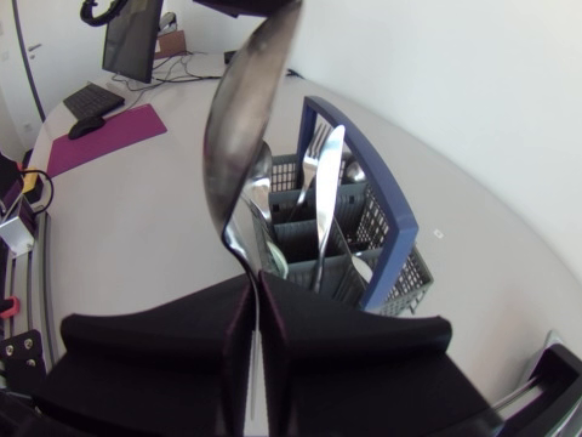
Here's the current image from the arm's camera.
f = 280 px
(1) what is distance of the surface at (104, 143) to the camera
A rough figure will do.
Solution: 0.58 metres
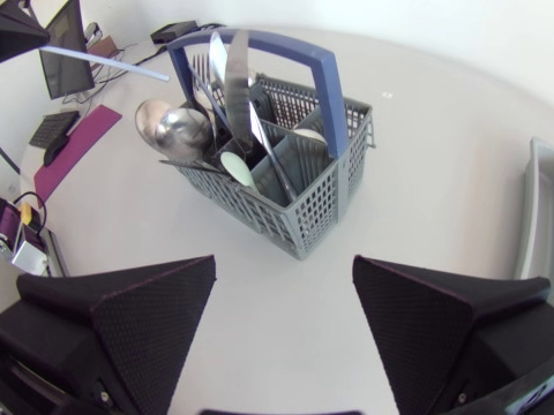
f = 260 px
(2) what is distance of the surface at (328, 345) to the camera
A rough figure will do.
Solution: 0.24 metres
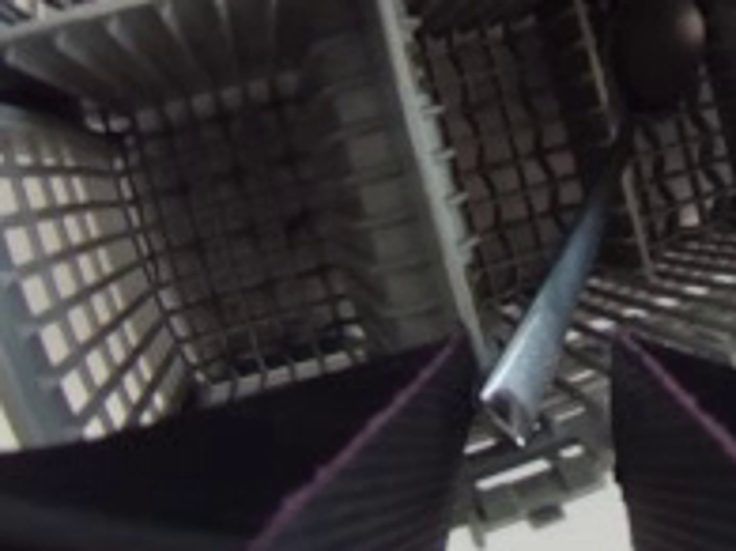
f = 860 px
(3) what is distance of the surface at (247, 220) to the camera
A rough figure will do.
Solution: 0.21 metres
